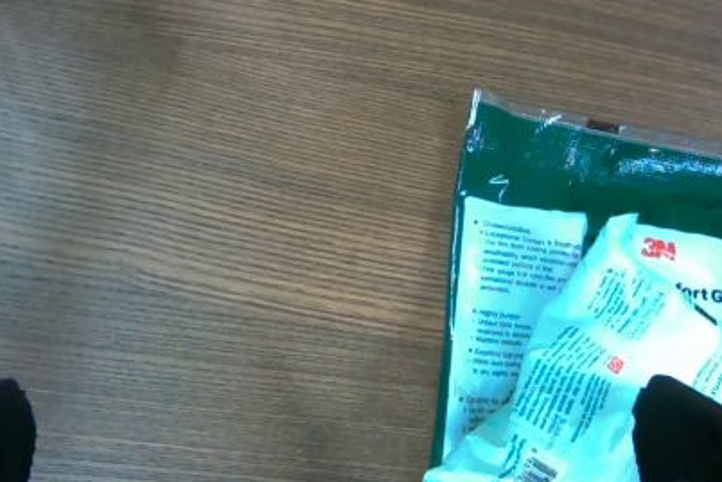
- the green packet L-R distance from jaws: 9.6 centimeters to the right
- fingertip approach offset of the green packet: 16.0 centimeters
